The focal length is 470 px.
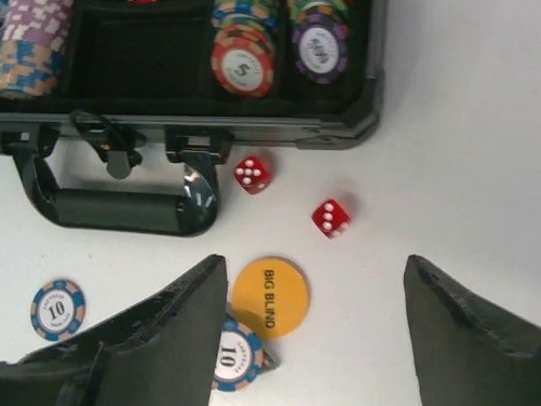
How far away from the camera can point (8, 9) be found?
0.325m

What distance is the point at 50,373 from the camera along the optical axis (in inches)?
2.37

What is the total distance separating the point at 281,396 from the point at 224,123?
6.34 inches

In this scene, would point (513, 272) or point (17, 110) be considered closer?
point (513, 272)

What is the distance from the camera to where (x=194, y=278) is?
120mm

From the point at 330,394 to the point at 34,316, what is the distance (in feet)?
0.684

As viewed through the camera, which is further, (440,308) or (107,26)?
(107,26)

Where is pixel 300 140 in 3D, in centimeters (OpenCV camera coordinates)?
(1.8, -3.6, 26.9)

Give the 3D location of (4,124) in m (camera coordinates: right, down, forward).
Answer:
(-0.162, -0.048, 0.305)

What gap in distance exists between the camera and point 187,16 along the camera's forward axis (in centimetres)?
32.3

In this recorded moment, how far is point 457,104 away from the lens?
27.1 cm

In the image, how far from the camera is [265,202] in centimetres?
29.6

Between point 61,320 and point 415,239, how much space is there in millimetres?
238

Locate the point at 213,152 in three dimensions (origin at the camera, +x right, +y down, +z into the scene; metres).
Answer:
(-0.031, -0.028, 0.267)

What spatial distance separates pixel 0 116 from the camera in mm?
304

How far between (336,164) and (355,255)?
57mm

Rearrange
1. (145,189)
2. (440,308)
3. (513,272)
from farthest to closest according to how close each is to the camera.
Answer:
(145,189) → (513,272) → (440,308)

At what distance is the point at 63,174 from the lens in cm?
34.6

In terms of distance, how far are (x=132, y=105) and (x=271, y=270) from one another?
0.423ft

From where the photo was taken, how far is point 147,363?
78 mm

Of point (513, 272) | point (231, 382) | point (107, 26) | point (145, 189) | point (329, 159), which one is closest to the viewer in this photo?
point (513, 272)

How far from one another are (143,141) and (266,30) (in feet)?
0.335
